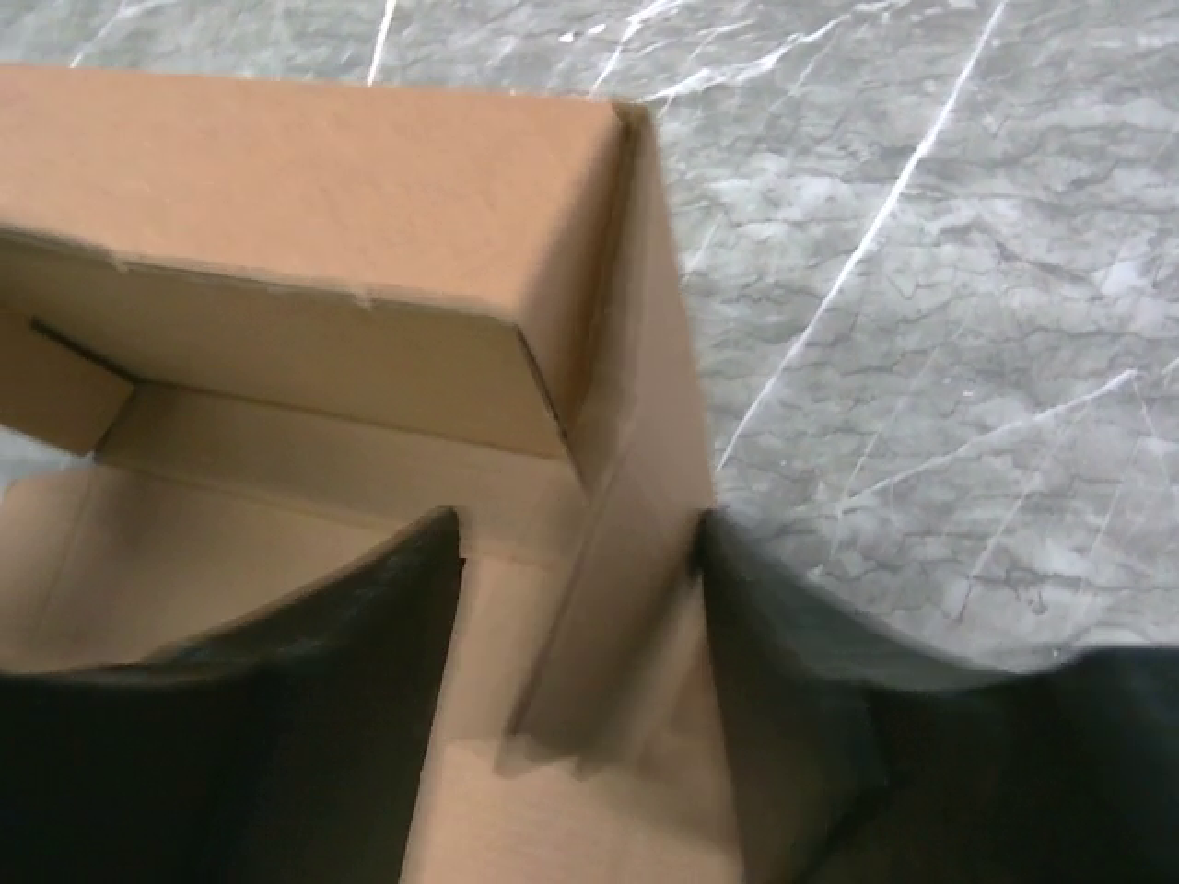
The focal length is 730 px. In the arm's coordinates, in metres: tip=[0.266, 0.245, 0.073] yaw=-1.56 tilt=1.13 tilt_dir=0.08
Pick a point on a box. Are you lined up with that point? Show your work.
Box: pixel (419, 225)
Spot straight below the gripper: (617, 554)
Error right in the image ≈ -0.019 m
Error up in the image ≈ 0.044 m
Image right, in the arm's axes = (cos(yaw), sin(yaw)) = (cos(-1.56), sin(-1.56)) = (0.011, -1.000)
Image up, in the arm's axes = (-sin(yaw), cos(yaw)) = (1.000, 0.011)
Move = error right × image right + error up × image up = -0.019 × (0.011, -1.000) + 0.044 × (1.000, 0.011) = (0.044, 0.019) m
Goal = tip + move = (0.266, 0.245) + (0.044, 0.019) = (0.310, 0.264) m
Length of the move = √(0.044² + 0.019²) = 0.048 m
Lined up (within 0.02 m)? 0.048 ≥ 0.02, so no
